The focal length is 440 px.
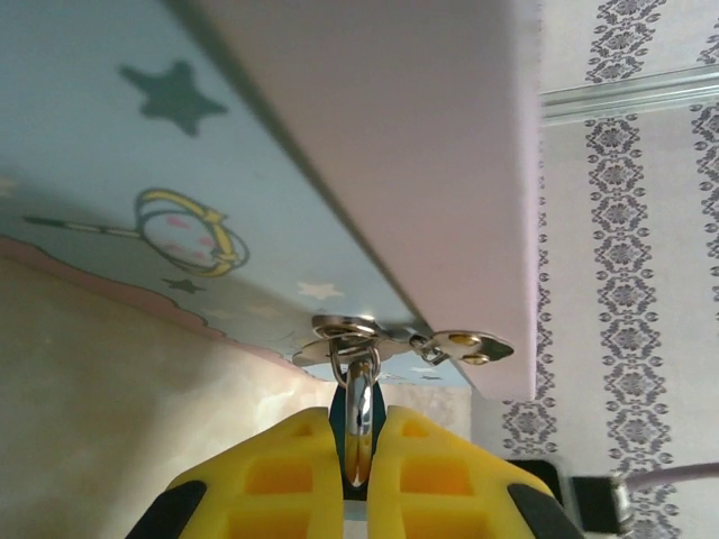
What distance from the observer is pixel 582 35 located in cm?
56.2

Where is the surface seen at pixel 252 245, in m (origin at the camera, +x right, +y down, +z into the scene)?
(-0.014, -0.004, 0.063)

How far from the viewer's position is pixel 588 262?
63.3 cm

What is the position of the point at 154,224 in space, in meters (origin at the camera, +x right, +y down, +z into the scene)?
(-0.027, -0.007, 0.059)

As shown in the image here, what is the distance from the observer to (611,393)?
587 millimetres

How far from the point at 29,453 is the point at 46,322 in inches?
0.81

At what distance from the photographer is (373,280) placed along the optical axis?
0.071 metres

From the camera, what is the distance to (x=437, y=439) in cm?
7.7

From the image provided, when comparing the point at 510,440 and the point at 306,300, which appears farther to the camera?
the point at 510,440

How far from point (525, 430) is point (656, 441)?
158 mm

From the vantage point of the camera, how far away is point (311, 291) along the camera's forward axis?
0.255ft

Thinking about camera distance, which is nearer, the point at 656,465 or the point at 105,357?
the point at 105,357

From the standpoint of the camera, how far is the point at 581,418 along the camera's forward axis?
0.593 metres

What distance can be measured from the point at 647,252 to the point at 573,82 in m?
0.270

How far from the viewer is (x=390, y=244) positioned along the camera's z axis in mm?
60

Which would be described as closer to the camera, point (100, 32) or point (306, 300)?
point (100, 32)

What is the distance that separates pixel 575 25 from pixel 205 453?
0.646 m

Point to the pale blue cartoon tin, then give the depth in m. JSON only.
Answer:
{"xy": [136, 168], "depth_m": 0.049}
